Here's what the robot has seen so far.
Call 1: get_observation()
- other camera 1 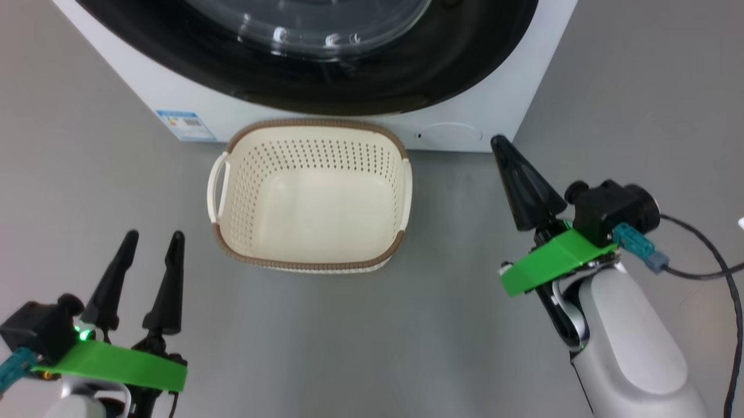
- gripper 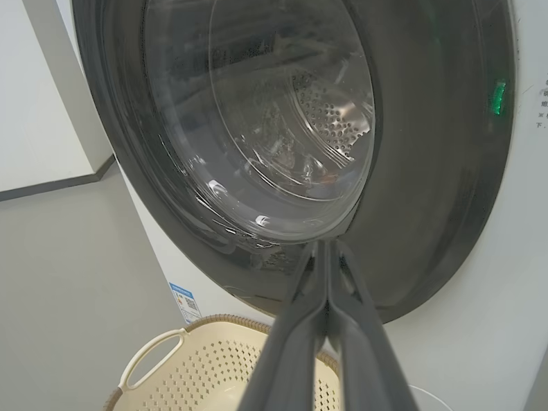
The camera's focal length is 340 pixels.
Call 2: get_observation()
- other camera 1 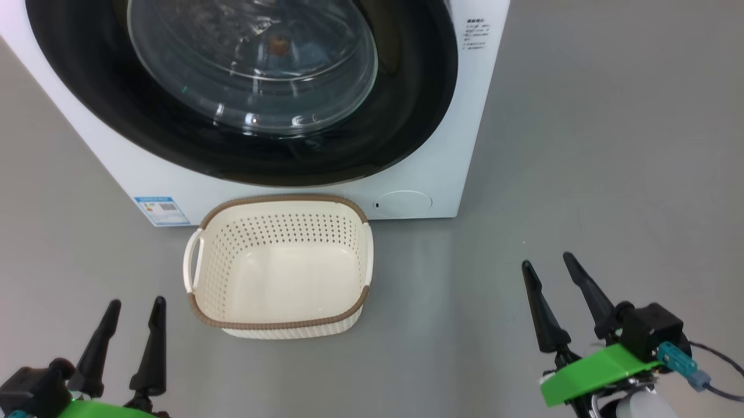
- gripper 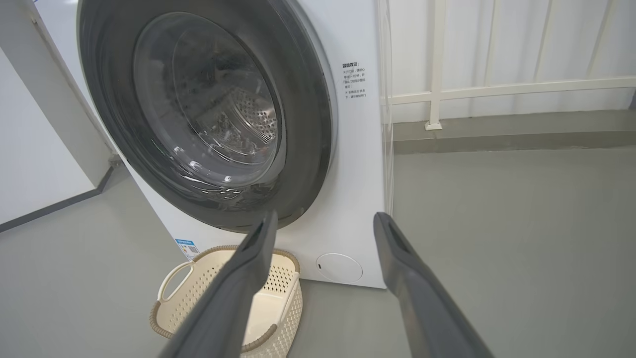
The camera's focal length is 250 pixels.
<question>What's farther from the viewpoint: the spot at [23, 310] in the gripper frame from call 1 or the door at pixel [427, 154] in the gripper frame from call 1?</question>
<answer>the spot at [23, 310] in the gripper frame from call 1</answer>
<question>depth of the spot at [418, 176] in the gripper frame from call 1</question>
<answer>8.7 inches</answer>
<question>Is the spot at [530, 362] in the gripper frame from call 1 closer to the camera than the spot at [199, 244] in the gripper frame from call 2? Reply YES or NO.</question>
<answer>YES</answer>
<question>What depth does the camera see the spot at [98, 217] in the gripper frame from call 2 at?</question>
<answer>44.3 inches</answer>
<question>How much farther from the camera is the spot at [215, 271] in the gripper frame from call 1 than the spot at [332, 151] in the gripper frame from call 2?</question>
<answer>3.3 inches</answer>
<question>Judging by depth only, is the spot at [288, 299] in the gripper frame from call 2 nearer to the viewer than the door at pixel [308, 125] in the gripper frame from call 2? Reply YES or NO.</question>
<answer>NO</answer>
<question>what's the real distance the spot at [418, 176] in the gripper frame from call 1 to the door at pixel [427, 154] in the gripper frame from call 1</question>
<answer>0.7 inches</answer>
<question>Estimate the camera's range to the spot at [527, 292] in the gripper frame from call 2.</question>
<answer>19.0 inches</answer>
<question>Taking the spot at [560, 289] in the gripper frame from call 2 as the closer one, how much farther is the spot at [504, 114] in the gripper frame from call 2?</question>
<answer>25.1 inches</answer>
